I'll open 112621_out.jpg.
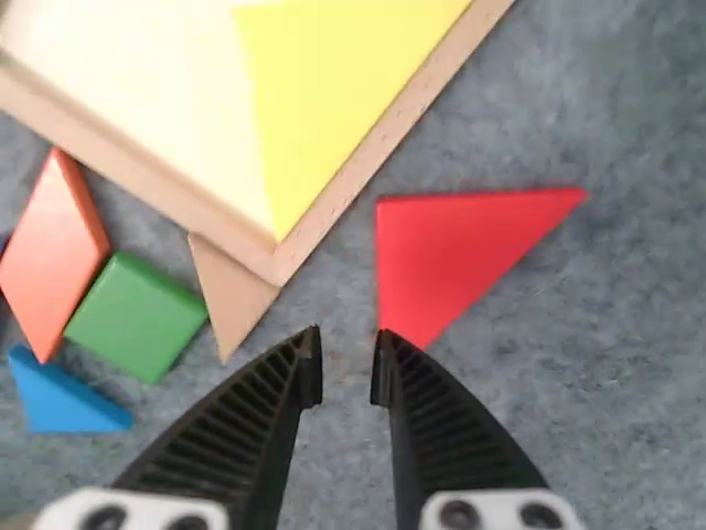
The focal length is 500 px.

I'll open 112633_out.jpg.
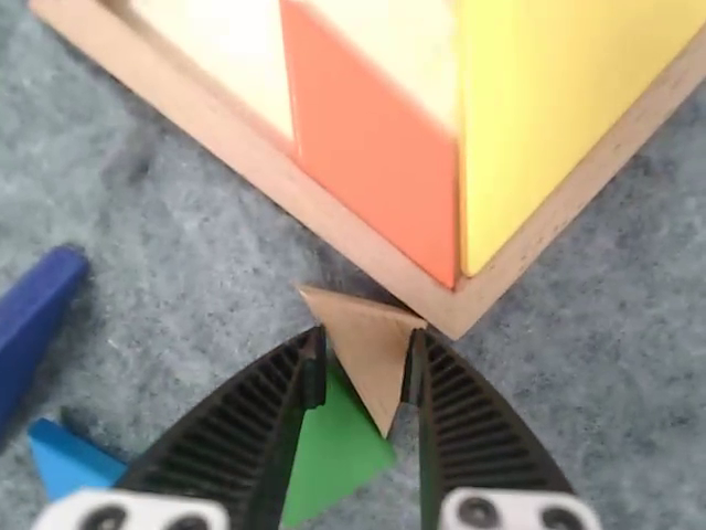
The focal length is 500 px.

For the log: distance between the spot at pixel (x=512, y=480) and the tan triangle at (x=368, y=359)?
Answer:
~1.9 inches
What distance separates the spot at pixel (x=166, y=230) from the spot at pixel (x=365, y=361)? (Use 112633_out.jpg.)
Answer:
~2.3 inches
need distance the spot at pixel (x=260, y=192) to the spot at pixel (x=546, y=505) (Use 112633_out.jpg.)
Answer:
~3.4 inches
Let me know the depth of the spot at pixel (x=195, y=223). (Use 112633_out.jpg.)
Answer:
~4.8 inches
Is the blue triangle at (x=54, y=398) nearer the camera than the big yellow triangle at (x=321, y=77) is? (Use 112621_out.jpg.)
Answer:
No
